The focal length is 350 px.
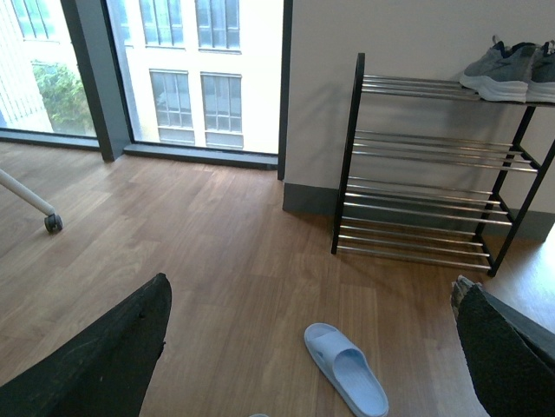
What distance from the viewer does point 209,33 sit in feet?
5.01

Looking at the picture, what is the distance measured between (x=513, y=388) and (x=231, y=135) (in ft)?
5.72

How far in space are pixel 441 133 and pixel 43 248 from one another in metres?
1.22

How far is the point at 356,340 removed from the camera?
0.76 m

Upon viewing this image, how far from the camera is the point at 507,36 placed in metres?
0.82

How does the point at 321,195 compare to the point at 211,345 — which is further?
the point at 321,195

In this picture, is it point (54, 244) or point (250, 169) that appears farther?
point (250, 169)

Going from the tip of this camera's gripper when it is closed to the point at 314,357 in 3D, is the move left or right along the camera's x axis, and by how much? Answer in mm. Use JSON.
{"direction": "right", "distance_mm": 69}

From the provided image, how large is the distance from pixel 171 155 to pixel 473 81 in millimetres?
1223

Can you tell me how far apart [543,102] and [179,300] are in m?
0.88

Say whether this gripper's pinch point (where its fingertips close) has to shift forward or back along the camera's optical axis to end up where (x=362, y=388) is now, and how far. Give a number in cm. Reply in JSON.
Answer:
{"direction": "forward", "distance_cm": 55.5}

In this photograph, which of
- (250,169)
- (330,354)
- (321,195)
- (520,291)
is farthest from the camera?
(250,169)

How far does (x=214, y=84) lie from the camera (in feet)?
5.40

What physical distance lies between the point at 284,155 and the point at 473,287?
1.13 m

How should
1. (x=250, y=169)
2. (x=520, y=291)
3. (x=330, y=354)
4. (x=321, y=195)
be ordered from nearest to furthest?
(x=330, y=354) < (x=520, y=291) < (x=321, y=195) < (x=250, y=169)

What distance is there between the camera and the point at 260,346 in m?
0.74

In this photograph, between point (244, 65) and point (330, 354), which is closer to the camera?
point (330, 354)

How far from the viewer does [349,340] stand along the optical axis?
29.91 inches

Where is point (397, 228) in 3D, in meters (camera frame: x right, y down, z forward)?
(0.402, 0.049, 1.152)

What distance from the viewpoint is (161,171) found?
4.727 feet

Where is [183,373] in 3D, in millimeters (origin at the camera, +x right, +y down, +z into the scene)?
(-188, 321, 692)

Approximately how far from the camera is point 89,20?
134.1cm

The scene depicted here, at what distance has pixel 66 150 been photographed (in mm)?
1625

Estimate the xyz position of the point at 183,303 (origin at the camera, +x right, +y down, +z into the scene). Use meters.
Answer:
(-0.228, 0.219, 0.842)

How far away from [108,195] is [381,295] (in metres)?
1.01

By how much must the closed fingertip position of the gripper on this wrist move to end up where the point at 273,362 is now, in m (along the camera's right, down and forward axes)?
(-0.016, 0.286, 0.610)

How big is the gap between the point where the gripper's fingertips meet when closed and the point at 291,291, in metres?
0.80
